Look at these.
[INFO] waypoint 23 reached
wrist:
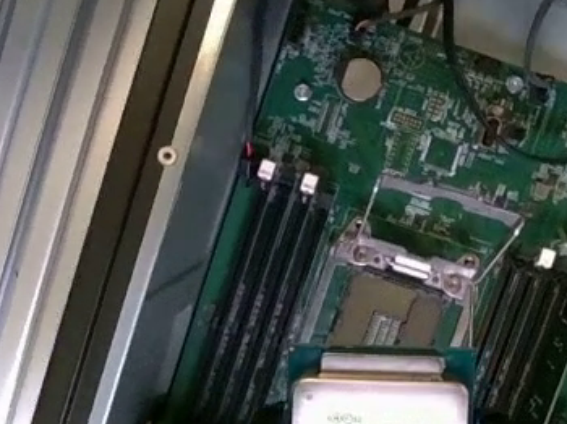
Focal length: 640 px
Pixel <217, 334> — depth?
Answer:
31 cm
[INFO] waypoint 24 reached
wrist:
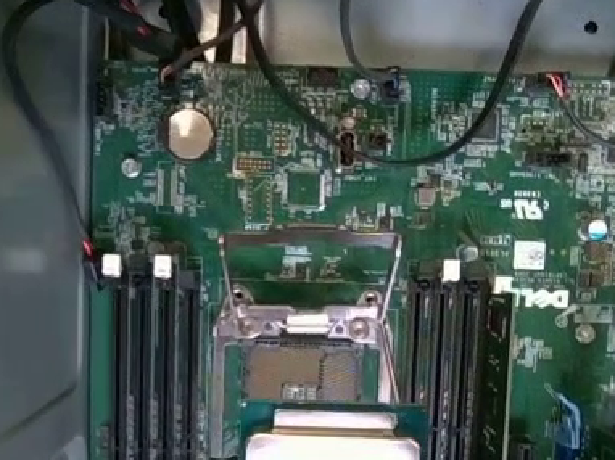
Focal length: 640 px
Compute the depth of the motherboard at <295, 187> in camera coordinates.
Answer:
27 cm
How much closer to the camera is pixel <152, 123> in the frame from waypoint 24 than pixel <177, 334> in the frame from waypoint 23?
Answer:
5 cm
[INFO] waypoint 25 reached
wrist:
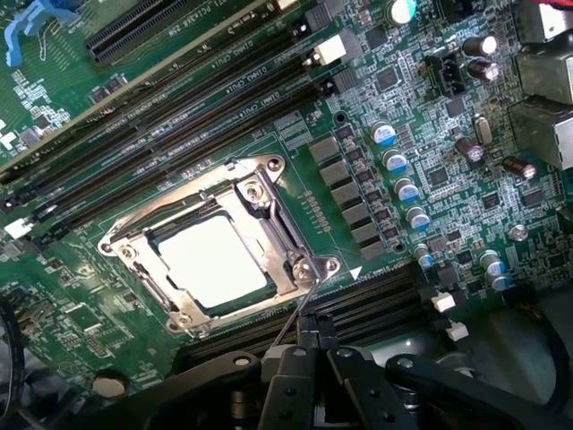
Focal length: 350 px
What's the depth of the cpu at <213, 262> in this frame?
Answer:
16 cm
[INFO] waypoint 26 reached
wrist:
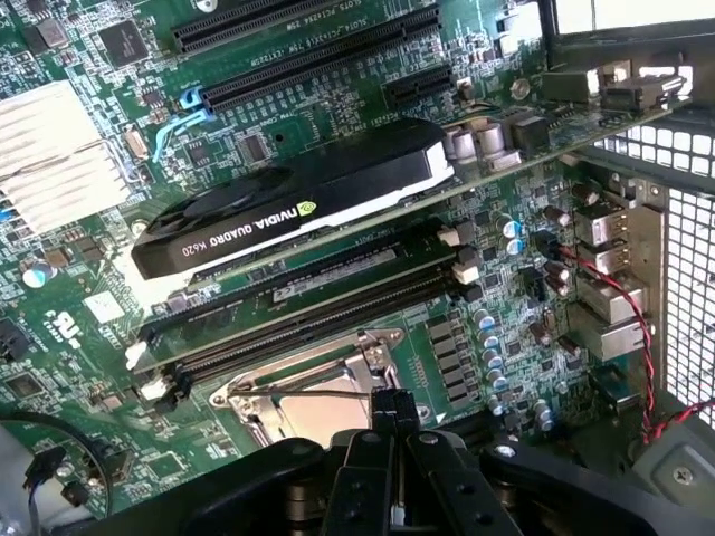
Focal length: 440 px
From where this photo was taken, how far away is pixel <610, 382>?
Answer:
24 cm
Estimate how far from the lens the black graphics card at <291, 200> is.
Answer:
11 cm
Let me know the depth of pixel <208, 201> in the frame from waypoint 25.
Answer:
15 cm
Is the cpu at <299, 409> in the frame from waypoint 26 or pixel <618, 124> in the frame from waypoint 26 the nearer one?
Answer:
Pixel <618, 124> in the frame from waypoint 26
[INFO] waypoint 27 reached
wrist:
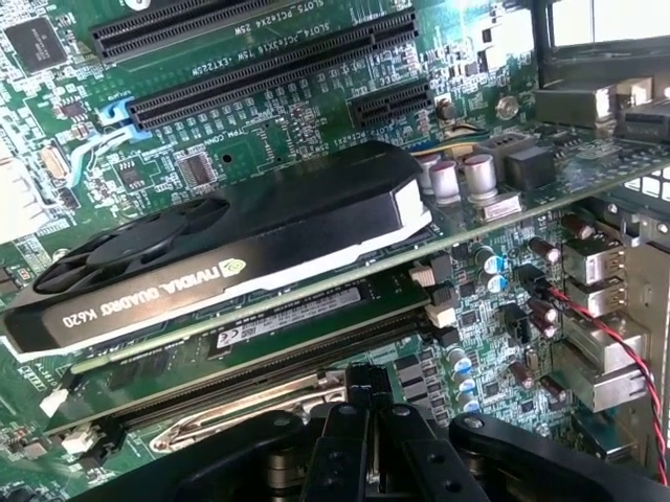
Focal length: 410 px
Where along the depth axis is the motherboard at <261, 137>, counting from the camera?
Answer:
14 cm
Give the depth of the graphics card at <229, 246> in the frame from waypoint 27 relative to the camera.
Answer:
8 cm
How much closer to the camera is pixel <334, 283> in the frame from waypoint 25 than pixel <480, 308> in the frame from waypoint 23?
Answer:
13 cm
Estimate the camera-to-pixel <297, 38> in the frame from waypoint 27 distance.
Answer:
13 cm
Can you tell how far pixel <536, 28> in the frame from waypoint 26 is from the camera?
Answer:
17 cm
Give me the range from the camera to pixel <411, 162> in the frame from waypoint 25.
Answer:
14 cm
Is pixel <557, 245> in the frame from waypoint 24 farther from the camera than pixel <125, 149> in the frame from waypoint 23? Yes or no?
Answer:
Yes
